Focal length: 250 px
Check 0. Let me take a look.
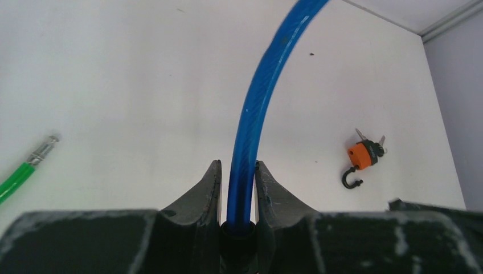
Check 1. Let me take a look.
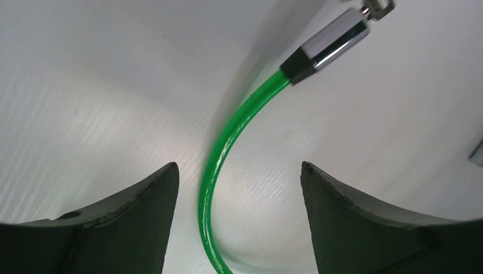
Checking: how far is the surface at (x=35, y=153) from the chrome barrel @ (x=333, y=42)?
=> 21.3 centimeters
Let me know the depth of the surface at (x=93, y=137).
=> 17.3 centimeters
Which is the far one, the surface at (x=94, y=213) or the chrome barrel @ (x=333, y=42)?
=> The chrome barrel @ (x=333, y=42)
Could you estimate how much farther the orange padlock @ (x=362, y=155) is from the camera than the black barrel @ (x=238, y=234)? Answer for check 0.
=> 30.7 centimeters
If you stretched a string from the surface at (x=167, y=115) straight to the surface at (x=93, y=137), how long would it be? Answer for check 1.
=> 5.4 centimeters
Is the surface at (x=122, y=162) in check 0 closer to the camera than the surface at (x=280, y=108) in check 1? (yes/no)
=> No
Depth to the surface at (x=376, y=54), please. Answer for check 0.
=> 56.4 centimeters
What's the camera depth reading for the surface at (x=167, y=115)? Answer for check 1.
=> 18.0 centimeters
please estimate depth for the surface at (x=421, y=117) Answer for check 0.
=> 57.0 centimeters
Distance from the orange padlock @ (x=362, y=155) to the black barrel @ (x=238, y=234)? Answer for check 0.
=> 37.1 centimeters
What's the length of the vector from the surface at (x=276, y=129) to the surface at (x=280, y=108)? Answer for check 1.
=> 1.8 centimeters
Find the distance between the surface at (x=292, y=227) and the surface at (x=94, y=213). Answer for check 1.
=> 23.2 centimeters
